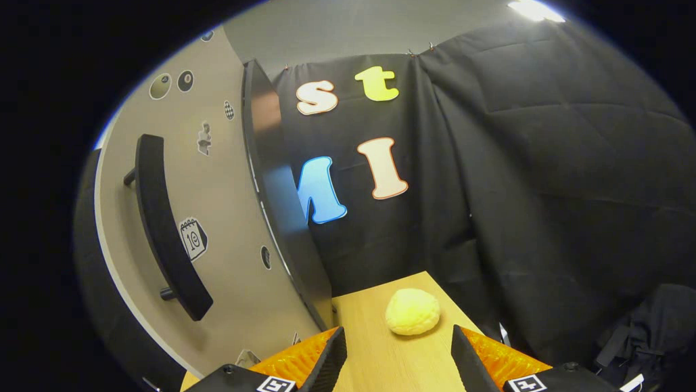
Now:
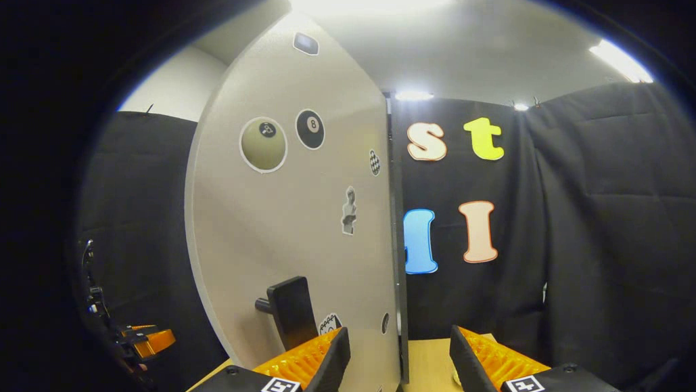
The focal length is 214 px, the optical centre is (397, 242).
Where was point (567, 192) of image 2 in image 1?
[468, 114]
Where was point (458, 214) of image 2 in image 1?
[358, 154]
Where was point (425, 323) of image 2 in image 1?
[350, 272]
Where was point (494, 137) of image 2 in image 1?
[387, 80]
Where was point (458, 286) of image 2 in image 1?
[376, 227]
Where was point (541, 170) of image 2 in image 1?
[440, 101]
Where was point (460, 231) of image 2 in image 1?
[362, 170]
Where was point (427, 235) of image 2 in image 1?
[329, 181]
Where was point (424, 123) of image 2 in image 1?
[313, 82]
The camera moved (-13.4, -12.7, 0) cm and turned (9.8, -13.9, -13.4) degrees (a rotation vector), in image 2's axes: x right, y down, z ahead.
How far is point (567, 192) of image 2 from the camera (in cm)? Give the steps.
In image 1: (468, 114)
Lens distortion: too large to triangulate
Depth ≈ 64.9 cm
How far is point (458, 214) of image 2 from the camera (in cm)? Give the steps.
In image 1: (358, 154)
Lens distortion: too large to triangulate
Depth ≈ 84.4 cm
